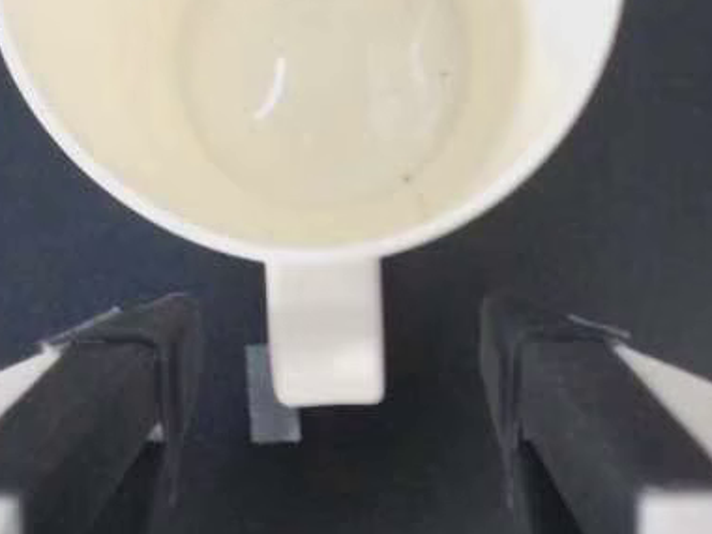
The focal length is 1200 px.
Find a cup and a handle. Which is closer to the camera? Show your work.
Cup: pixel (298, 72), depth ≈ 22.7 cm
Handle: pixel (328, 341), depth ≈ 16.2 cm
Comparison: 16.2 < 22.7
Answer: handle
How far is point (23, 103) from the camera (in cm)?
23.1
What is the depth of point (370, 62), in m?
0.23
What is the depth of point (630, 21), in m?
0.23
